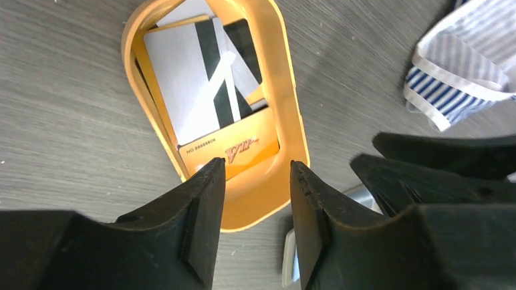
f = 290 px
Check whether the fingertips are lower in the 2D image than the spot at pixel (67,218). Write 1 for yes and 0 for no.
0
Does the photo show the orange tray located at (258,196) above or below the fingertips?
below
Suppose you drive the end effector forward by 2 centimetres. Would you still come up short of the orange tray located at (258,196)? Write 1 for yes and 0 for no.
1
